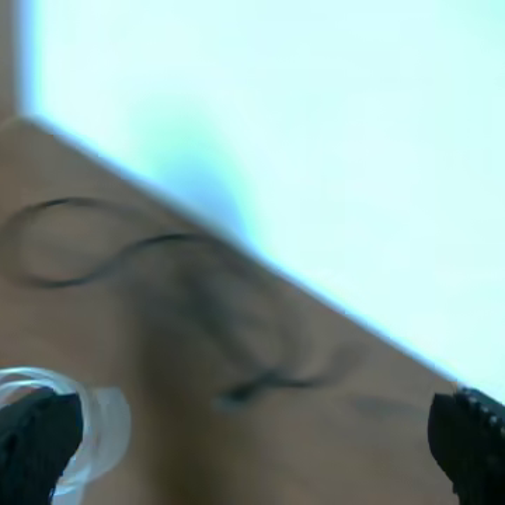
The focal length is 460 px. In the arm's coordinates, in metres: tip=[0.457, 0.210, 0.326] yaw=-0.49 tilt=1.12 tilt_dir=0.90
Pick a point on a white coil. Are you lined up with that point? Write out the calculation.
White coil: at (94, 420)
Spot straight below the gripper: below the picture
Gap right in the picture ≈ -0.022 m
Gap up in the picture ≈ 0.086 m
Picture right, in the arm's axes = (cos(yaw), sin(yaw)) = (cos(-0.49), sin(-0.49)) = (0.882, -0.471)
Picture up, in the arm's axes = (-sin(yaw), cos(yaw)) = (0.471, 0.882)
Move = gap right · picture right + gap up · picture up = -0.022 · (0.882, -0.471) + 0.086 · (0.471, 0.882) = (0.021, 0.086) m
Goal = tip + move = (0.457, 0.210) + (0.021, 0.086) = (0.478, 0.296) m
Distance to move = √(0.021² + 0.086²) = 0.089 m
Lined up (within 0.02 m)? 0.089 ≥ 0.02, so no
